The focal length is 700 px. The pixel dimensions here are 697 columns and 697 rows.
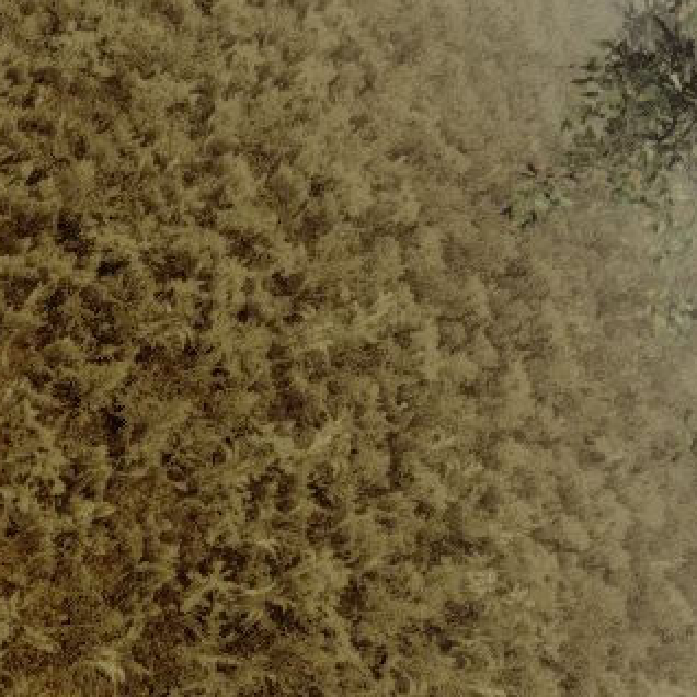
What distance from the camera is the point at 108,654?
14.5ft

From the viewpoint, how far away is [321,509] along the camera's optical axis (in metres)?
6.02

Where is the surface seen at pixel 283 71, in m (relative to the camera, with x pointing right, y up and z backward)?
(-0.75, 3.19, -7.70)

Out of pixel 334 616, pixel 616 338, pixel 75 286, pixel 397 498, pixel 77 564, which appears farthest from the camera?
pixel 616 338

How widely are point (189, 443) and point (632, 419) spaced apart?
7.14 metres

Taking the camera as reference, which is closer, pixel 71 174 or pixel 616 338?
pixel 71 174

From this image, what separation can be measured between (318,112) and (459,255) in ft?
8.54

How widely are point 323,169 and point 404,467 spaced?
3.16 m

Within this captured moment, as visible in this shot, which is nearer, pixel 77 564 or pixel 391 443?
pixel 77 564

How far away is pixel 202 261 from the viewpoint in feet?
19.5

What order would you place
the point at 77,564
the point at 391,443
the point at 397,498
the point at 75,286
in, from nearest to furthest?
the point at 77,564
the point at 75,286
the point at 397,498
the point at 391,443

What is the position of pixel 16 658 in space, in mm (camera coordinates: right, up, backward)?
(-2068, -1893, -4506)

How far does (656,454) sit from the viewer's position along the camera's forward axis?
10996 millimetres

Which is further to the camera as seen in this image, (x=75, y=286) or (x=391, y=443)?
(x=391, y=443)

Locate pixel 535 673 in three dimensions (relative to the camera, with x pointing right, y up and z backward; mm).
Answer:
(1781, -3068, -7175)

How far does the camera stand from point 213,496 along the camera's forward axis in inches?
216

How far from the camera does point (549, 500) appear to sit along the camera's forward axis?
871 cm

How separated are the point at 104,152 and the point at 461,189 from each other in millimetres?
4949

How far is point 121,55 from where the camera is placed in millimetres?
6375

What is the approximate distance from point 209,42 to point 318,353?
3.45 m

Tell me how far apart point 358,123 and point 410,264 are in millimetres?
1946

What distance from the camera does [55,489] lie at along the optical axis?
437 centimetres

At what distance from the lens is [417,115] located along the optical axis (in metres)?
9.04
